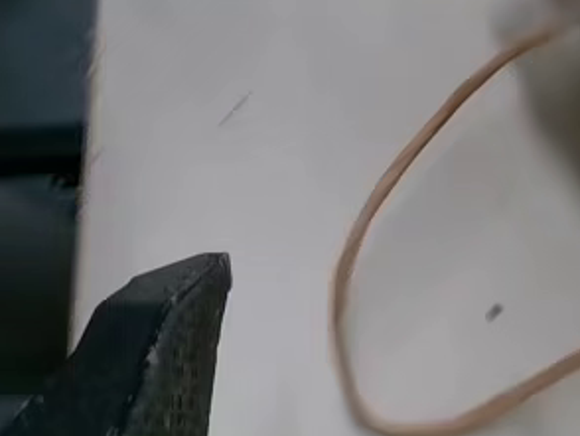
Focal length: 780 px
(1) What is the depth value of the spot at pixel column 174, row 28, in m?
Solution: 0.288 meters
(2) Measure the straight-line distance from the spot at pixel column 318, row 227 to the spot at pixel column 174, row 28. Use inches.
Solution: 3.9 inches
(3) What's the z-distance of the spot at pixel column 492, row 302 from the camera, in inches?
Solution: 8.9 inches
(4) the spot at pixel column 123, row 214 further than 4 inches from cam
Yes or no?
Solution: yes
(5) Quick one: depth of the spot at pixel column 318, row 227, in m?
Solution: 0.242 meters
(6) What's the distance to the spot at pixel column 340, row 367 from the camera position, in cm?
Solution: 21.8 centimeters
